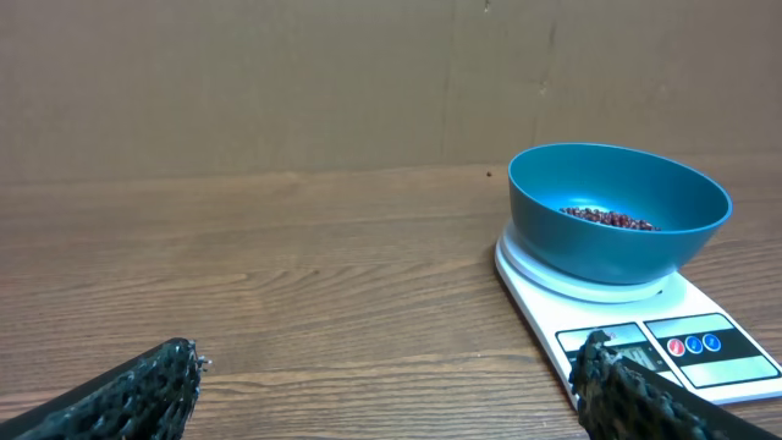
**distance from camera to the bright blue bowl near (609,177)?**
Approx. 16.0 inches.

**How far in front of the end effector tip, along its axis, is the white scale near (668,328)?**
Approx. 6.5 inches.

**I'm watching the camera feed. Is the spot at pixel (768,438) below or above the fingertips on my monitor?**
Below.

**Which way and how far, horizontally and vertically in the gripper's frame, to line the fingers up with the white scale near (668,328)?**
Right by 8.4 inches; down by 5.3 inches.

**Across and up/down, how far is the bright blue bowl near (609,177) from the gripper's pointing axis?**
Right by 8.8 inches; down by 2.6 inches.

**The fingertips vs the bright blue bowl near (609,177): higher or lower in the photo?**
Lower.

